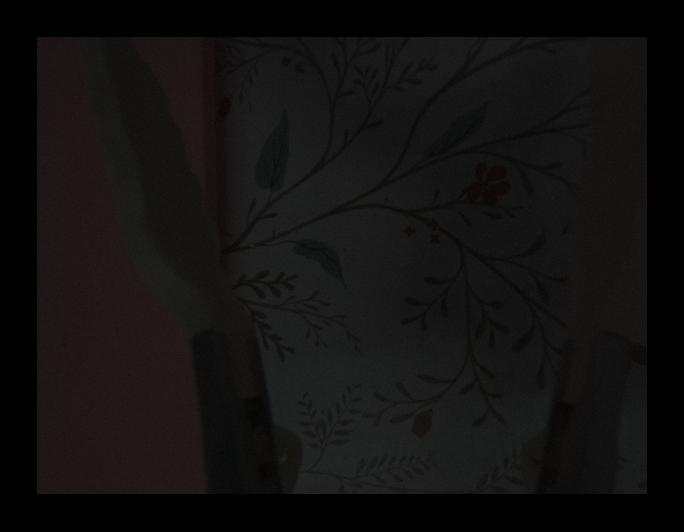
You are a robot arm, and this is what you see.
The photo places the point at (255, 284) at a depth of 0.166 meters.
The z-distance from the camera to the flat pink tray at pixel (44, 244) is 0.201 meters.
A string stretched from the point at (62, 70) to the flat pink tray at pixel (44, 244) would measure 0.077 meters.
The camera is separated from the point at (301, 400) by 0.160 meters.
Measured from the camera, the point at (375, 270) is 0.145 meters away.
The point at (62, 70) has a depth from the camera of 0.191 meters.
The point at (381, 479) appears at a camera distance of 0.148 meters.
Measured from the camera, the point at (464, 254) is 0.132 meters away.
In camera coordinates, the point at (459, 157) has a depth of 0.132 meters.
